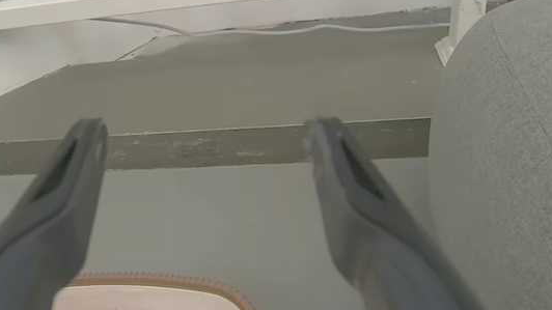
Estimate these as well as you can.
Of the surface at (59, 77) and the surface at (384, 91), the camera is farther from the surface at (59, 77).
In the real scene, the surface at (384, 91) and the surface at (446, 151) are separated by 12.4 in, point to point.
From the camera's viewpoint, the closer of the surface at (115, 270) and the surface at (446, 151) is the surface at (446, 151).
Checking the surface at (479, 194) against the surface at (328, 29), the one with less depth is the surface at (479, 194).
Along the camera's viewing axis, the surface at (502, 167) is 14.5 in out.
